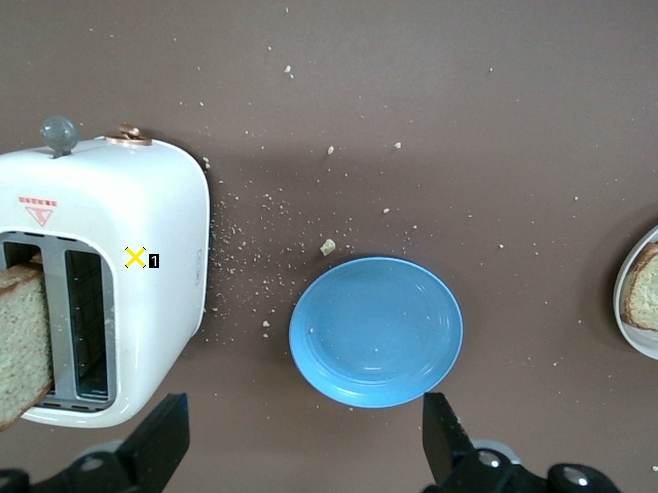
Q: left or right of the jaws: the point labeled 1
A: left
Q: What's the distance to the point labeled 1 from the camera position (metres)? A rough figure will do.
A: about 0.28 m
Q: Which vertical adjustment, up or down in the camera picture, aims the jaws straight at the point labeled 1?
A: up
